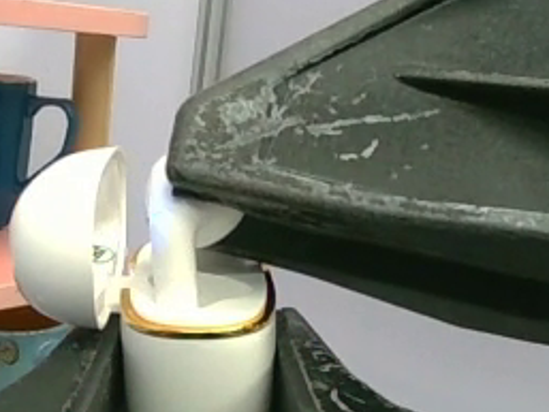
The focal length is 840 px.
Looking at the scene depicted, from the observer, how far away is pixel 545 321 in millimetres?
146

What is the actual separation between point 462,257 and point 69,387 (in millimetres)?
56

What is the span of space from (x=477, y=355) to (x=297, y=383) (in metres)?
0.83

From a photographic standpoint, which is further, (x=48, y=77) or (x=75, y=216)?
(x=48, y=77)

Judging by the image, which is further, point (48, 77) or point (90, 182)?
point (48, 77)

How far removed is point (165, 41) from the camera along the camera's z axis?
1.00 meters

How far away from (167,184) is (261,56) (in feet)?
3.00

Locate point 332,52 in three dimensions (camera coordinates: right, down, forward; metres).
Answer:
(0.008, -0.022, 0.120)

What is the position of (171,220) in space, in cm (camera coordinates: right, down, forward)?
(-1.4, 0.2, 11.6)

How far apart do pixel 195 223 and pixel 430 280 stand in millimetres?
45

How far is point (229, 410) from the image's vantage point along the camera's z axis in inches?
4.48

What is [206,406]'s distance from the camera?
113mm

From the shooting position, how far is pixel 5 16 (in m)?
0.45

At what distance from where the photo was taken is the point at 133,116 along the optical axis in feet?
3.21

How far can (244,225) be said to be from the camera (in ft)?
0.42

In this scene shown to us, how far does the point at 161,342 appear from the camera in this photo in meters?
0.11
